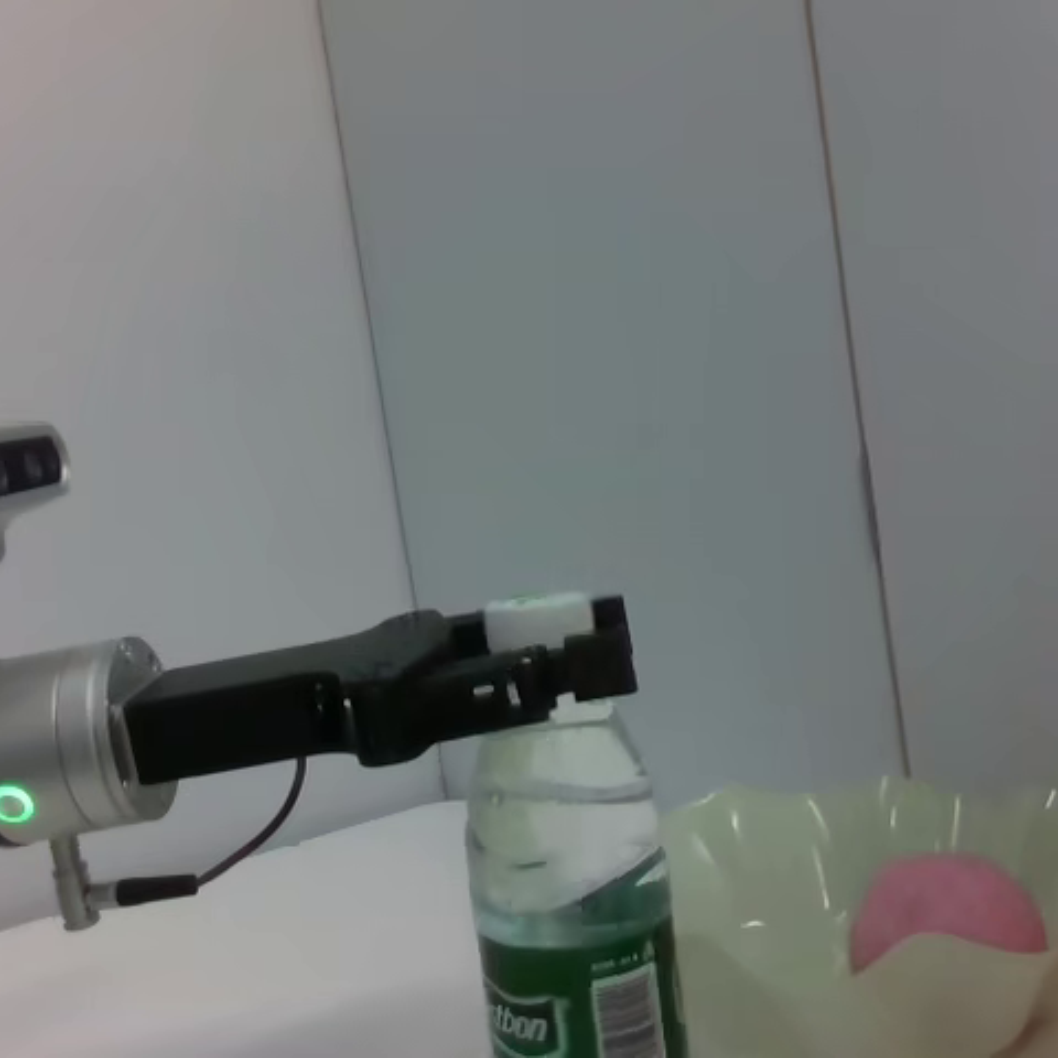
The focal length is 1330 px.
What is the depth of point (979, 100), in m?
0.539
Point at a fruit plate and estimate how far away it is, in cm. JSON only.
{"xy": [772, 869], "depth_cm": 59.5}
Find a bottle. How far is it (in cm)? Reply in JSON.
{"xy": [571, 893], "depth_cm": 37.9}
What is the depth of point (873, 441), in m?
0.605
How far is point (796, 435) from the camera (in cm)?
63.8
